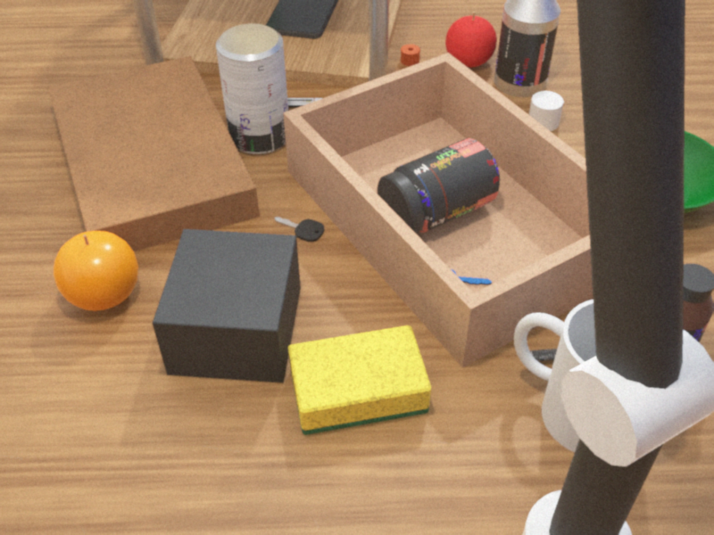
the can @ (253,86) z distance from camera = 821 mm
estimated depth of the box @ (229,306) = 650 mm
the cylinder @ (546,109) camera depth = 891 mm
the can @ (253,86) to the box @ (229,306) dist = 270 mm
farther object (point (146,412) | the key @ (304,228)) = the key @ (304,228)
